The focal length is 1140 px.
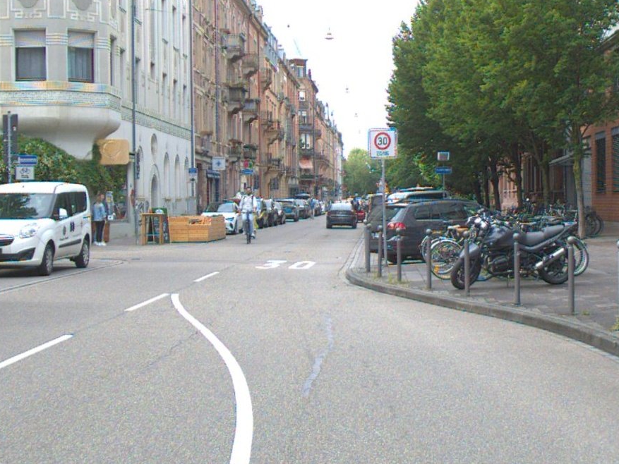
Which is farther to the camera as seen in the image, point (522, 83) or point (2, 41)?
point (2, 41)

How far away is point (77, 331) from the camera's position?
13.8m

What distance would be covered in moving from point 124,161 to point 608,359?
32.3m

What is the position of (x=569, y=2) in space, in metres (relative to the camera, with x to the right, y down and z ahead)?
(7.53, -6.33, 32.58)

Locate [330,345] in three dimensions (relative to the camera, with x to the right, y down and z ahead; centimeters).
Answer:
(24, 118, 1257)

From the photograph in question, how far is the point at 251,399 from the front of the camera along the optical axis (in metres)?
9.13

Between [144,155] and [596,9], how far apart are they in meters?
24.2

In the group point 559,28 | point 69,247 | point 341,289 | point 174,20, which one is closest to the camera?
point 341,289

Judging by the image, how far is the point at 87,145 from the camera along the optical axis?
4146 cm

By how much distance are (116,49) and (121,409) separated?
116ft

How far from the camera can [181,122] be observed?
60.3m

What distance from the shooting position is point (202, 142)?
67.0 metres

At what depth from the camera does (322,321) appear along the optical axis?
14919mm

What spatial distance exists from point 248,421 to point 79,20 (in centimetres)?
3411

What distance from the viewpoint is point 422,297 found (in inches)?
709

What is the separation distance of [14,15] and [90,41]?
275cm

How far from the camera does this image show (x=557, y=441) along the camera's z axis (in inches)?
293

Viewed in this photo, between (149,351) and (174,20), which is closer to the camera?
(149,351)

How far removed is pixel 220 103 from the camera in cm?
7465

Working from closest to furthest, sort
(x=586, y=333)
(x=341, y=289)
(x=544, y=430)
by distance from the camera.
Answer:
(x=544, y=430)
(x=586, y=333)
(x=341, y=289)

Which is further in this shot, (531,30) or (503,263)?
(531,30)

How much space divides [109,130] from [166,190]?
15.0 metres

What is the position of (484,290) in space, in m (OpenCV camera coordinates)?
(2.78, 0.89, 18.03)
